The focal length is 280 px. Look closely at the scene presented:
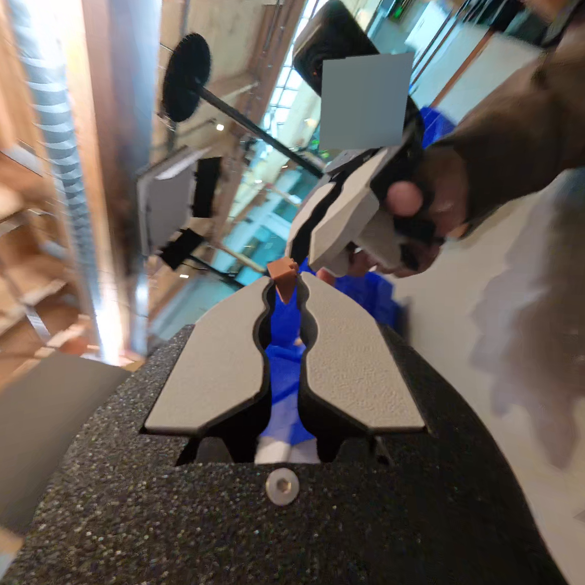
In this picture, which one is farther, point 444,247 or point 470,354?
point 444,247

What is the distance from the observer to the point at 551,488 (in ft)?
0.521

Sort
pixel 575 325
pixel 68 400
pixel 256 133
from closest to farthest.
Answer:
pixel 575 325 → pixel 68 400 → pixel 256 133

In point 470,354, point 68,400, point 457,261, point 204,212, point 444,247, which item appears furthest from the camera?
point 204,212

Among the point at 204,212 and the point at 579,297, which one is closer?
the point at 579,297

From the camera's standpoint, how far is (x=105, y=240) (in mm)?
3203

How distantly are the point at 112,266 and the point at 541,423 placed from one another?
4.343 metres

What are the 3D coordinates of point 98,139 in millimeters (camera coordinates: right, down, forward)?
(-1678, -1318, 2360)

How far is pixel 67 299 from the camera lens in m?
4.146

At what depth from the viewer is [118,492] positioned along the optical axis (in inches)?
1.98

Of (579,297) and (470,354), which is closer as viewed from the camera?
(579,297)

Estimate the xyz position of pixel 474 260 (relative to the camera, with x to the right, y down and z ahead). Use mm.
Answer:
(216, -38, 334)

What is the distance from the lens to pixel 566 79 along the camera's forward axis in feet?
0.716

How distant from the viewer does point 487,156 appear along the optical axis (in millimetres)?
232

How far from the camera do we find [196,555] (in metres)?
0.041

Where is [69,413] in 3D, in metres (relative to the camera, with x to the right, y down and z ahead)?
(-0.446, 0.241, 0.533)

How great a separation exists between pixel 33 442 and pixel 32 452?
0.067ft

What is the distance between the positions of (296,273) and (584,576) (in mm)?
198

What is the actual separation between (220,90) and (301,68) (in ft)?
18.221

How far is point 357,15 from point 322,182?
6.754 metres

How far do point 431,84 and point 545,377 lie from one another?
7.465 feet

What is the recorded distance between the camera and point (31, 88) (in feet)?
5.039

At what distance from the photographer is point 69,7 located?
5.432ft
